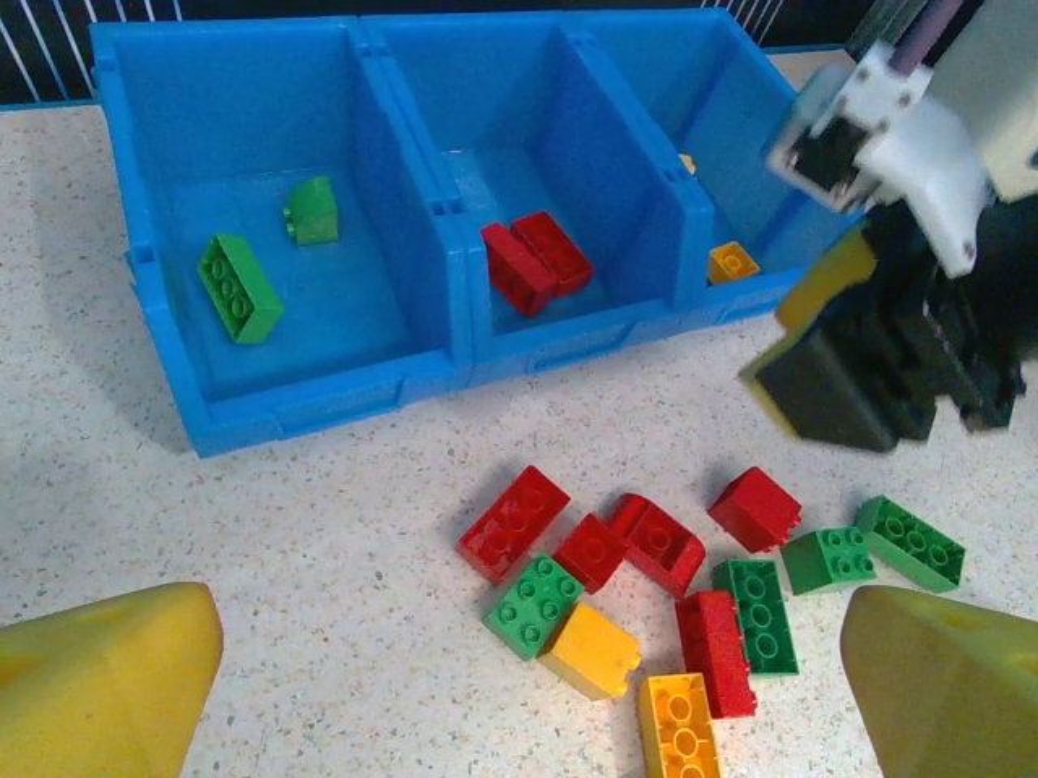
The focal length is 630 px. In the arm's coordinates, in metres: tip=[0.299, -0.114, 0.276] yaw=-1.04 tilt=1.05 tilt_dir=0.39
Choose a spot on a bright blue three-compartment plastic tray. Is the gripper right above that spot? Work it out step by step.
Bright blue three-compartment plastic tray: at (307, 397)
Going straight down, the gripper lands at: (402, 730)
Gap right in the image ≈ -0.069 m
Gap up in the image ≈ 0.149 m
Image right, in the arm's axes = (cos(yaw), sin(yaw)) = (cos(-1.04), sin(-1.04)) = (0.506, -0.862)
Image up, in the arm's axes = (-sin(yaw), cos(yaw)) = (0.862, 0.506)
Move = gap right * image right + gap up * image up = -0.069 * (0.506, -0.862) + 0.149 * (0.862, 0.506) = (0.094, 0.135) m
Goal = tip + move = (0.299, -0.114) + (0.094, 0.135) = (0.393, 0.021) m
Distance to move = sqrt(0.094^2 + 0.135^2) = 0.165 m
Lined up (within 0.02 m)? 0.165 >= 0.02, so no
